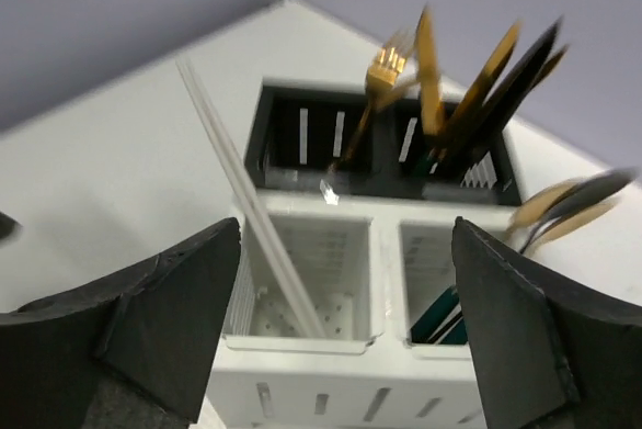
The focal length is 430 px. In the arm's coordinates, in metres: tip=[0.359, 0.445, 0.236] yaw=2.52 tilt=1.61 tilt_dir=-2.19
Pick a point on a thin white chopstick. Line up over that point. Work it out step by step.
Thin white chopstick: pixel (290, 283)
Going straight down, the gripper lands at: (327, 402)
Gap right in the image: about -0.027 m
Gap up in the image: about 0.039 m
Image right, in the arm's axes = (cos(yaw), sin(yaw)) = (cos(2.52), sin(2.52)) = (-0.813, 0.582)
Image up, in the arm's axes = (-sin(yaw), cos(yaw)) = (-0.582, -0.813)
Move = gap right * image right + gap up * image up = -0.027 * (-0.813, 0.582) + 0.039 * (-0.582, -0.813) = (-0.001, -0.047) m
New position = tip + move = (0.359, 0.445) + (-0.001, -0.047) = (0.358, 0.398) m
Length of the move = sqrt((-0.001)^2 + (-0.047)^2) = 0.047 m
Lined up to begin with (within 0.02 m)? 0.047 >= 0.02, so no
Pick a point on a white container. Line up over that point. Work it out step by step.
White container: pixel (370, 258)
Going straight down, the gripper lands at: (327, 402)
Gap right in the image: about 0.019 m
Gap up in the image: about 0.044 m
Image right, in the arm's axes = (cos(yaw), sin(yaw)) = (cos(2.52), sin(2.52)) = (-0.813, 0.582)
Image up, in the arm's axes = (-sin(yaw), cos(yaw)) = (-0.582, -0.813)
Move = gap right * image right + gap up * image up = 0.019 * (-0.813, 0.582) + 0.044 * (-0.582, -0.813) = (-0.041, -0.025) m
New position = tip + move = (0.359, 0.445) + (-0.041, -0.025) = (0.318, 0.420) m
Length of the move = sqrt((-0.041)^2 + (-0.025)^2) = 0.048 m
Lined up to begin with (within 0.02 m)? 0.048 >= 0.02, so no
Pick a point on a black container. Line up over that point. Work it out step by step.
Black container: pixel (296, 143)
Going straight down, the gripper lands at: (327, 402)
Gap right in the image: about -0.038 m
Gap up in the image: about 0.180 m
Image right, in the arm's axes = (cos(yaw), sin(yaw)) = (cos(2.52), sin(2.52)) = (-0.813, 0.582)
Image up, in the arm's axes = (-sin(yaw), cos(yaw)) = (-0.582, -0.813)
Move = gap right * image right + gap up * image up = -0.038 * (-0.813, 0.582) + 0.180 * (-0.582, -0.813) = (-0.074, -0.168) m
New position = tip + move = (0.359, 0.445) + (-0.074, -0.168) = (0.285, 0.277) m
Length of the move = sqrt((-0.074)^2 + (-0.168)^2) = 0.184 m
Lined up to begin with (within 0.02 m)? 0.184 >= 0.02, so no
